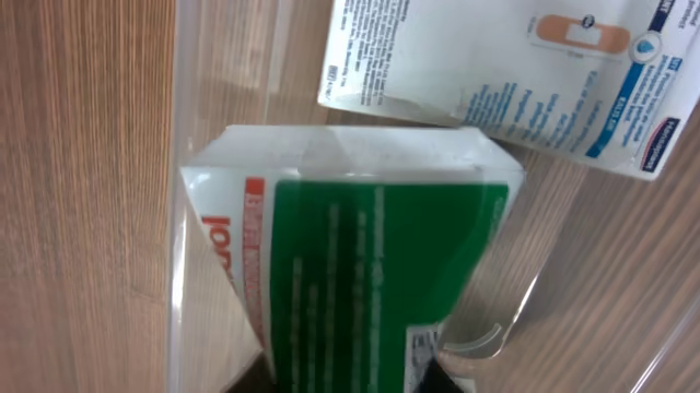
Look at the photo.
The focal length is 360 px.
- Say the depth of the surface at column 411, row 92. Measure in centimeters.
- about 11.2 centimeters
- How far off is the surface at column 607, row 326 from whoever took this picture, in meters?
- about 0.171 meters
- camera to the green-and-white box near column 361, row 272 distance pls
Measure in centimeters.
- about 6.3 centimeters
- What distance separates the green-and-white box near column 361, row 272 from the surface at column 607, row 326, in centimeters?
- about 17.1 centimeters
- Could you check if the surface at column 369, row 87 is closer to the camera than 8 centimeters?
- no
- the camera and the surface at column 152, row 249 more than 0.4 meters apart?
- no
